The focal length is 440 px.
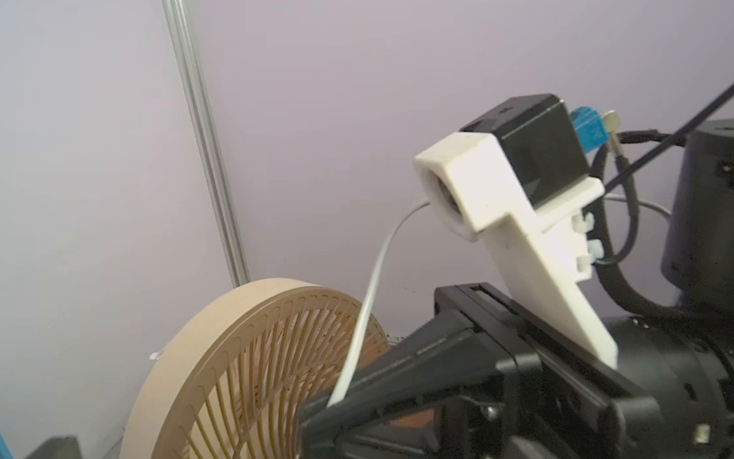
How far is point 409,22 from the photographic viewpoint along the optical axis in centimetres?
57.8

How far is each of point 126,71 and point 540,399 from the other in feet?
2.160

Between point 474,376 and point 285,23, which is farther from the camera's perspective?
point 285,23

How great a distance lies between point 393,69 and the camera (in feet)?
2.004

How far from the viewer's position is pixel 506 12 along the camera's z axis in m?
0.543

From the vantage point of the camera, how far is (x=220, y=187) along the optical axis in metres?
0.773

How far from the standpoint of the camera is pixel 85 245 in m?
0.565

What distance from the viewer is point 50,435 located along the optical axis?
1.779 feet

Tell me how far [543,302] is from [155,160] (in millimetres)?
638

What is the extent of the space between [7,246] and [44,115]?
163mm

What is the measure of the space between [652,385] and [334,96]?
0.545 m

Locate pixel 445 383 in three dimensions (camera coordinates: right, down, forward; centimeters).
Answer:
(2.7, 5.3, 17.5)

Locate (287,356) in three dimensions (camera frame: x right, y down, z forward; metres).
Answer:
(-0.053, 0.076, 0.286)

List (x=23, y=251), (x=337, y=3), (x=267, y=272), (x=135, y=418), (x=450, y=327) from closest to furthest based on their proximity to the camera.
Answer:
(x=450, y=327)
(x=135, y=418)
(x=23, y=251)
(x=337, y=3)
(x=267, y=272)

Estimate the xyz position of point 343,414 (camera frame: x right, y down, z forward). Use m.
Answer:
(-0.011, 0.067, 0.179)

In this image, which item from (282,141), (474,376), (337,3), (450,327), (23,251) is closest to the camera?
(474,376)

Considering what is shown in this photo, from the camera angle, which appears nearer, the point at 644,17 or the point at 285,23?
the point at 644,17

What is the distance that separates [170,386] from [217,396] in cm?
2.8

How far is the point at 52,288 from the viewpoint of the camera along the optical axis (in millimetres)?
529

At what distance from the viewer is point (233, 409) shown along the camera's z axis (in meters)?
0.261

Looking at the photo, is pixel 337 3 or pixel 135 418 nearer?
pixel 135 418

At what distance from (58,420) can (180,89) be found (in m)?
0.499

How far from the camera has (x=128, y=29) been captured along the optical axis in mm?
594
